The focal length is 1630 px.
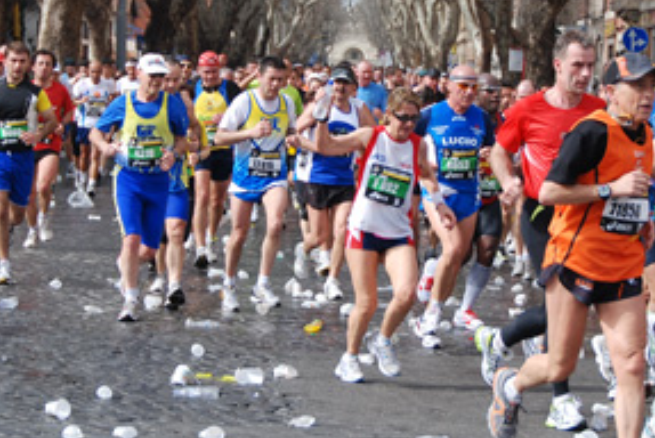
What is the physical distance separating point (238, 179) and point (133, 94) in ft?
3.80

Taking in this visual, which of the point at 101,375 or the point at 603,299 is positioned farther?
the point at 101,375

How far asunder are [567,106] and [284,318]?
11.8ft

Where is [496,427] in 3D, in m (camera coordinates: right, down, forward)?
(0.74, 0.91, 7.15)

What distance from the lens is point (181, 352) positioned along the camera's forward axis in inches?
382

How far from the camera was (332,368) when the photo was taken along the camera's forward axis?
9.35 m

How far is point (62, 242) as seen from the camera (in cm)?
1574

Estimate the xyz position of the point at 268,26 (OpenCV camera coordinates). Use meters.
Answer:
(-2.42, -7.85, 66.11)

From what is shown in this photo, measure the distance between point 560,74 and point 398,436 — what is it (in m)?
2.06

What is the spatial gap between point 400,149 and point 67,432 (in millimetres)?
2907

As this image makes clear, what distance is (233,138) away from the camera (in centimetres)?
1139

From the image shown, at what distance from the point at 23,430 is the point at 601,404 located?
112 inches

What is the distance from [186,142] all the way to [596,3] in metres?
49.0

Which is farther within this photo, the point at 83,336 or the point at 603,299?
the point at 83,336

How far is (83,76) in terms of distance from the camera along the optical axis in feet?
79.4

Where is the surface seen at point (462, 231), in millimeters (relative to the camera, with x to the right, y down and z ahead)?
(899, 84, 10851)

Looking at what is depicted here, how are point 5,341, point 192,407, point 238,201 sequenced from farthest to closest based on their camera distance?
point 238,201 > point 5,341 > point 192,407

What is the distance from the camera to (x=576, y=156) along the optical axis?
21.3 feet

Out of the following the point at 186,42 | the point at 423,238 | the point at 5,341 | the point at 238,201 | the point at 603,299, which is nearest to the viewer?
the point at 603,299

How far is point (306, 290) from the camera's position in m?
12.8

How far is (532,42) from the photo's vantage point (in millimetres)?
30417

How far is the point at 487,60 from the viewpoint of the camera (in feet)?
134
